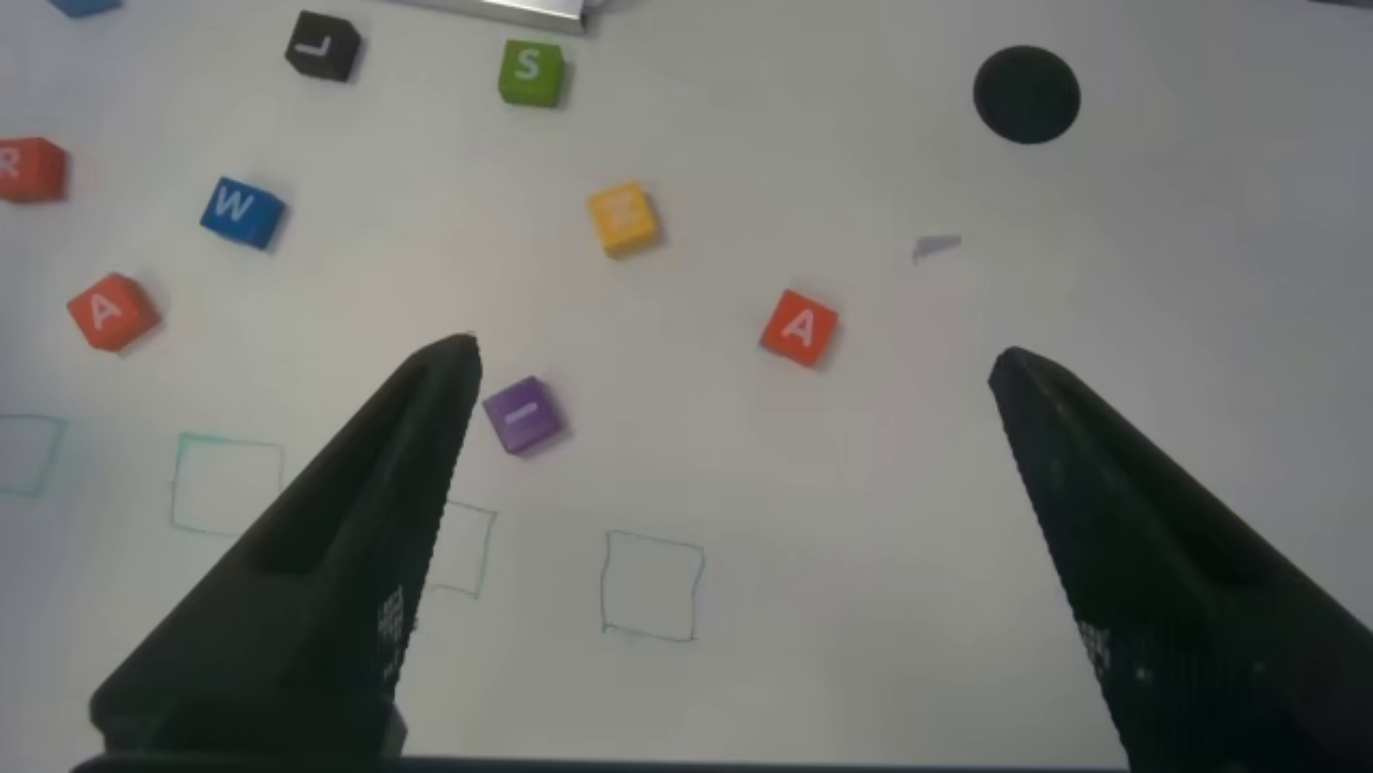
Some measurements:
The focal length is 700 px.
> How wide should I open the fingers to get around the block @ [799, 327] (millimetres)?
32
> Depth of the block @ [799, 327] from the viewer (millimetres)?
355
